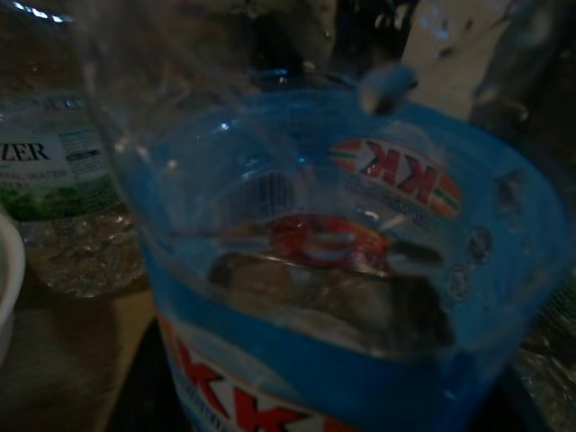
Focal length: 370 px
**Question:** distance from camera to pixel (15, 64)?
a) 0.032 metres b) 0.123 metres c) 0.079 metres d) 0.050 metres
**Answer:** b

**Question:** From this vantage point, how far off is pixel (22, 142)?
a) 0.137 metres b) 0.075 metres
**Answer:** a

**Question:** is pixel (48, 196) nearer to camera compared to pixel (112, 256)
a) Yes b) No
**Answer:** a

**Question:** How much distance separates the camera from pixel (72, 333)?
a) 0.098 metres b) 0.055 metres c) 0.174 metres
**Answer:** c

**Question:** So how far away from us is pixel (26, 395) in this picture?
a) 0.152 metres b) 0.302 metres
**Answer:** a

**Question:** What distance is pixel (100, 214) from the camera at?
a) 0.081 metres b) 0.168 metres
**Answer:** b

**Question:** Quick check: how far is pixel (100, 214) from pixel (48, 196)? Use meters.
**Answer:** 0.022 metres

